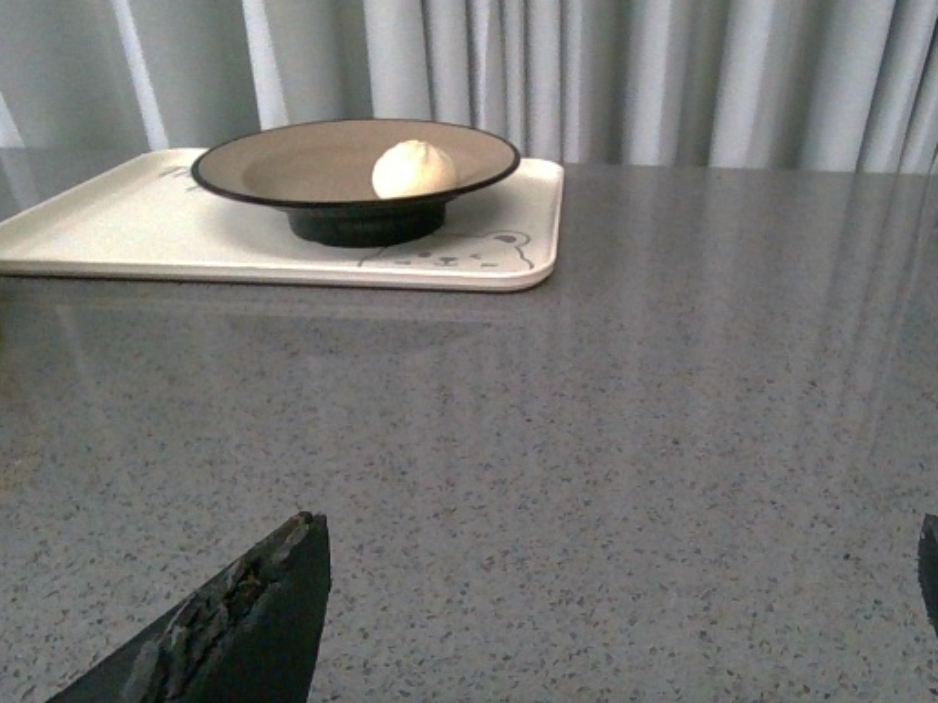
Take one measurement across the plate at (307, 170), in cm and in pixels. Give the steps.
Physical size: about 18.9 cm
Opposite edges: (198, 182), (497, 182)
Size in pixels = 497 - 198 = 299 px
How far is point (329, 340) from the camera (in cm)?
38.8
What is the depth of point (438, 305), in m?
0.427
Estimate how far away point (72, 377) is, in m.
0.350
